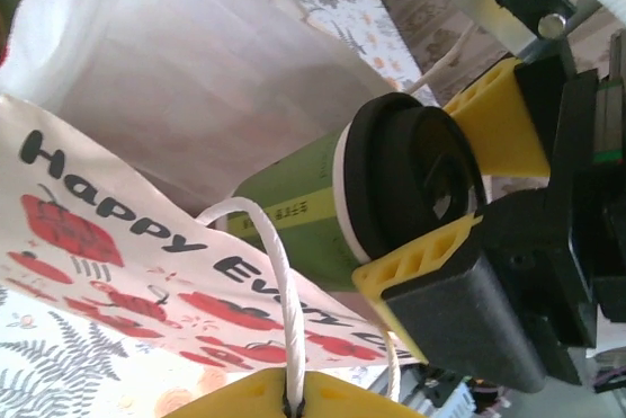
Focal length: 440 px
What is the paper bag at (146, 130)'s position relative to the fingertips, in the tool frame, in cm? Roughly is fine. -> left 10 cm, up 0 cm, forward 23 cm
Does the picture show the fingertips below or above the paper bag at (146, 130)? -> below
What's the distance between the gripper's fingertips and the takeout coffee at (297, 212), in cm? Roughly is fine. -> 10 cm
